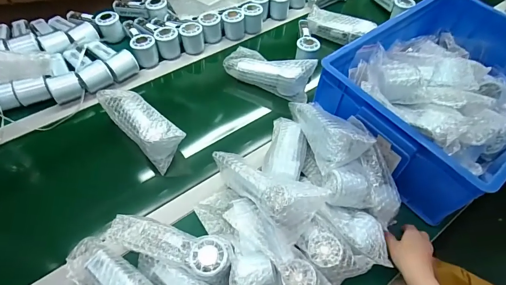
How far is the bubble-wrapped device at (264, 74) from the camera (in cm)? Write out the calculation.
Edges: (223, 61), (311, 76)
Physical size ≈ 21.3 cm
Size in pixels = √((311 - 223)² + (76 - 61)²) = 89 px
Focal length ≈ 320 px
Depth = focal length · physical size / size in pixels = 320 · 21.3 / 89 = 76.6 cm
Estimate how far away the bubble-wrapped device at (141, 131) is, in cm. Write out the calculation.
Edges: (100, 90), (169, 166)
Physical size ≈ 20.9 cm
Size in pixels = √((169 - 100)² + (166 - 90)²) = 103 px
Depth = focal length · physical size / size in pixels = 320 · 20.9 / 103 = 64.9 cm
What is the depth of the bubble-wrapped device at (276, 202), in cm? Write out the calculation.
Edges: (214, 151), (309, 222)
Physical size ≈ 19.8 cm
Size in pixels = √((309 - 214)² + (222 - 151)²) = 119 px
Depth = focal length · physical size / size in pixels = 320 · 19.8 / 119 = 53.2 cm
